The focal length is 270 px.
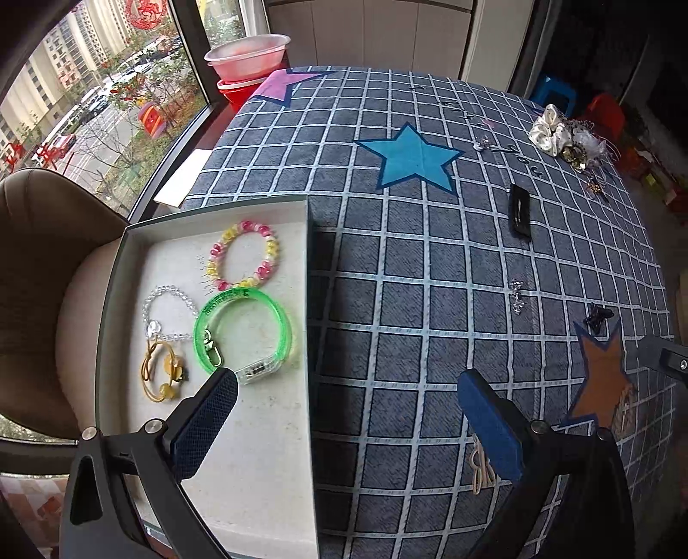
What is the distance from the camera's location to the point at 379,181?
25.8 centimetres

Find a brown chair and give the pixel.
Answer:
(47, 275)

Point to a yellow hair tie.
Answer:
(161, 374)

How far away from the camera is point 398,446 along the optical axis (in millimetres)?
174

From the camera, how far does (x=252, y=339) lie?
0.203 m

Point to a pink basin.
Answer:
[247,56]

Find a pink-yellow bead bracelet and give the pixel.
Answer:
(243, 260)

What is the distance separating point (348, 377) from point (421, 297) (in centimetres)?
8.7

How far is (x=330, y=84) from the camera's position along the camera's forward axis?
0.346m

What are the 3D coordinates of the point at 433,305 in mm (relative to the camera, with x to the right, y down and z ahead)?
(71, 9, 210)

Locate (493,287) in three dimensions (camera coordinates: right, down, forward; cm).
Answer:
(13.2, -0.7, 21.4)

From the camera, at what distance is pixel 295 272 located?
0.729 feet

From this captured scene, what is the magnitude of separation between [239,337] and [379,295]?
0.397 ft

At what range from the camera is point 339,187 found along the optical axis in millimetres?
255

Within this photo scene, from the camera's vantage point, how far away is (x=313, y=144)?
28.5 cm

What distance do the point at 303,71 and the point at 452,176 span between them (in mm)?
382

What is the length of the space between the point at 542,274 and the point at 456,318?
0.114 metres

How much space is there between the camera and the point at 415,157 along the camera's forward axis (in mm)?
270

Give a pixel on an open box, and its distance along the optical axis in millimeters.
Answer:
(258, 430), 177 millimeters

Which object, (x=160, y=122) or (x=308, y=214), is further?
(x=160, y=122)

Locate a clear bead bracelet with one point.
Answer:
(166, 310)

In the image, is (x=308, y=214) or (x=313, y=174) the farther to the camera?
(x=313, y=174)

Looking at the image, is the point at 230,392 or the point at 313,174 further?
the point at 313,174
